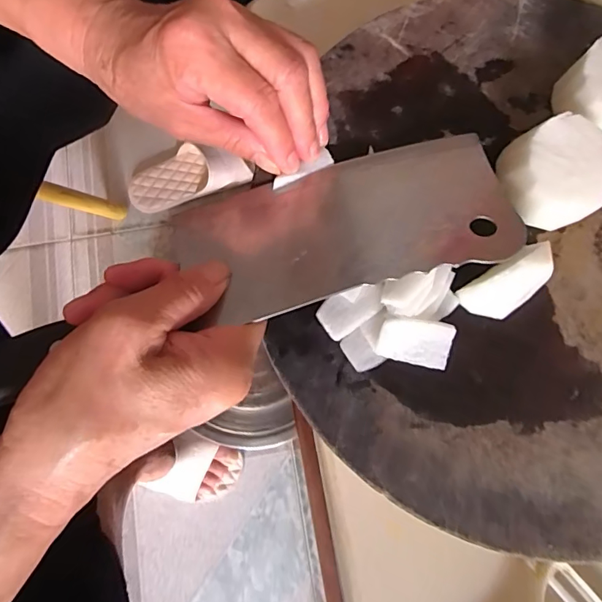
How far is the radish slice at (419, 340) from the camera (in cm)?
22.6
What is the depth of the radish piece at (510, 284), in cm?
22.2
